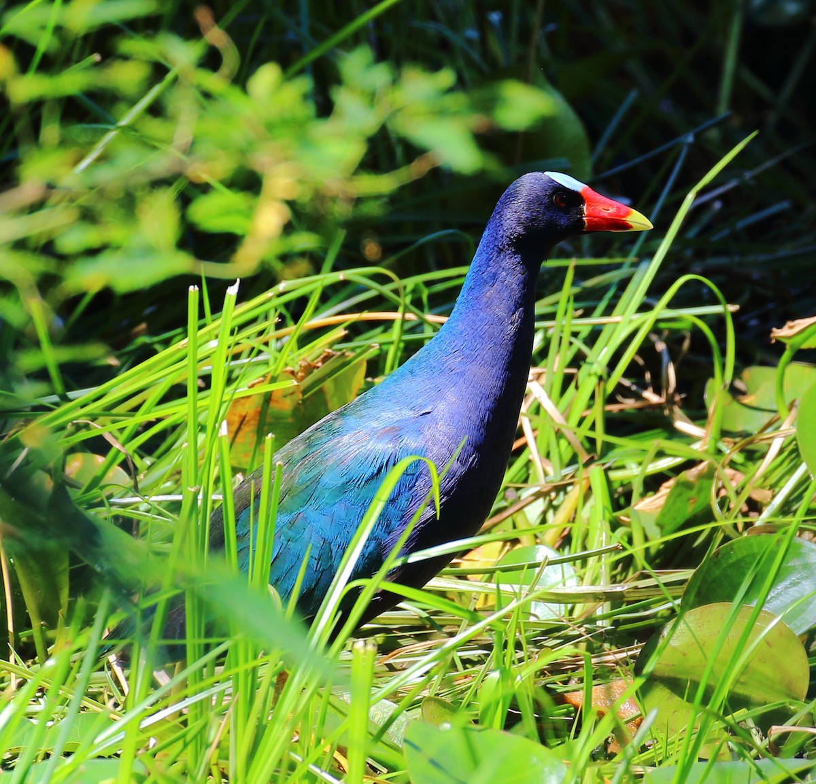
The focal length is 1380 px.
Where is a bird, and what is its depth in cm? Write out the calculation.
Location: (425, 416)
Endpoints: (285, 598), (591, 191)
Apparent size = √((591 − 285)² + (598 − 191)²) = 509 px
Real size ≈ 26.7 cm
Depth = focal length × real size / apparent size = 1380 × 26.7 / 509 = 72.4 cm
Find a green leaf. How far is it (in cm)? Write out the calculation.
Location: (719, 665)
Endpoints: (641, 688), (803, 647)
Apparent size = √((803 − 641)² + (688 − 647)²) = 167 px
Real size ≈ 8.0 cm
Depth = focal length × real size / apparent size = 1380 × 8.0 / 167 = 66.1 cm
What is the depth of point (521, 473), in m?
0.895
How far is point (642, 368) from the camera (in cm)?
98.9
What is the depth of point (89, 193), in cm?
86.6
